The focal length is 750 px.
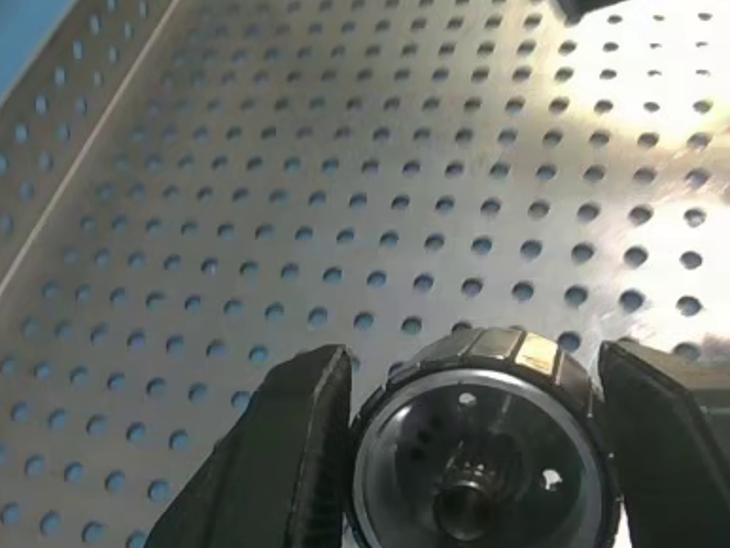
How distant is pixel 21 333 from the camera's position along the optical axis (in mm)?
256

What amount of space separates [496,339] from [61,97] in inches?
9.61

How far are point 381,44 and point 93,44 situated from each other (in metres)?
0.117

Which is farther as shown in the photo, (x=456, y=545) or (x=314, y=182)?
(x=314, y=182)

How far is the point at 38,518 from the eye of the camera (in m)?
0.212

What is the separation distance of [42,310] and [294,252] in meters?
0.094

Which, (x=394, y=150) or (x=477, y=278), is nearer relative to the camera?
(x=477, y=278)

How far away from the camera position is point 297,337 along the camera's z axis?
0.725 feet

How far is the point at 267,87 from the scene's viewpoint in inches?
11.58

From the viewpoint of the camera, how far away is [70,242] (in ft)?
0.905

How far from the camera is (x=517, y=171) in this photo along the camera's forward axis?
0.761ft

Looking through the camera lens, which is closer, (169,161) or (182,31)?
(169,161)

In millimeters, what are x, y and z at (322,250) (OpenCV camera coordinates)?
(-14, -7, 237)

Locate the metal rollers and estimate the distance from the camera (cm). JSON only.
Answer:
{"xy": [483, 471], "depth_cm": 9.3}

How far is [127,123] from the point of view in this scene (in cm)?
30.8

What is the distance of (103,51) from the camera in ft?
1.014

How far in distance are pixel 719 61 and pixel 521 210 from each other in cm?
8.5

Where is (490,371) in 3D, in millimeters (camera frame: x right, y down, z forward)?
(16, 13, 95)
